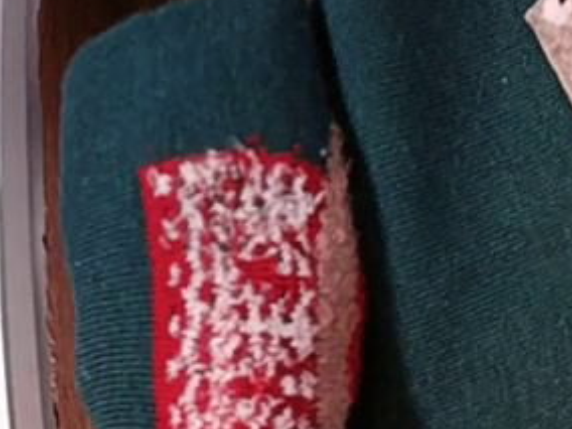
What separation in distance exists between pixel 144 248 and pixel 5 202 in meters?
0.081

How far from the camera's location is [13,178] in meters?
0.143

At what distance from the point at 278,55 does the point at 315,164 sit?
1.4 centimetres

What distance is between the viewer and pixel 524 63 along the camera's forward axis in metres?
0.082

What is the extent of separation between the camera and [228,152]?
7.6 centimetres

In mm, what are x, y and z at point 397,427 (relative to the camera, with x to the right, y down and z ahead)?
(14, 27, 83)

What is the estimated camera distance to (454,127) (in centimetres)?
8.3

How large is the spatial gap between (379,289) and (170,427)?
3.0 centimetres

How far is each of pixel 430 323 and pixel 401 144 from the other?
22mm

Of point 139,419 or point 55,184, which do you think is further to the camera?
point 55,184

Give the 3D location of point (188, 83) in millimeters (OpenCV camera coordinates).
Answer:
(-11, -15, 79)

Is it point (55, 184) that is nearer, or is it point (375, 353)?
point (375, 353)

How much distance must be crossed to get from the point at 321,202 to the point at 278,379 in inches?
0.80

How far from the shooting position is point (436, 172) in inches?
3.27

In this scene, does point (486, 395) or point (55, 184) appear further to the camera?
point (55, 184)

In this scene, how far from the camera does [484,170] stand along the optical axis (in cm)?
8.2

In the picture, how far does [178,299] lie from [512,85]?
48 mm

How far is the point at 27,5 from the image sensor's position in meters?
0.145

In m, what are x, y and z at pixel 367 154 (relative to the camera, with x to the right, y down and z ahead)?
(0.010, -0.007, 0.083)

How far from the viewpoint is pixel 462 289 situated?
0.269 feet

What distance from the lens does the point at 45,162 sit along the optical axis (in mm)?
137
